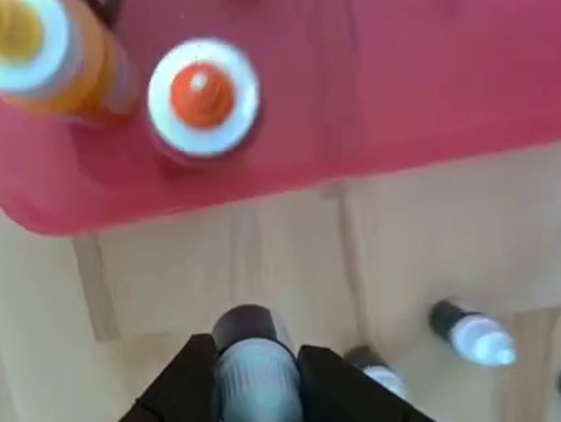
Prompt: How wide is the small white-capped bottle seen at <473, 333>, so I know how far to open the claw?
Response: 19 millimetres

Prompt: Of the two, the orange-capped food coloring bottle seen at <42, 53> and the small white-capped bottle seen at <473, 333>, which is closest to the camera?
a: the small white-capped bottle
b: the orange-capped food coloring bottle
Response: b

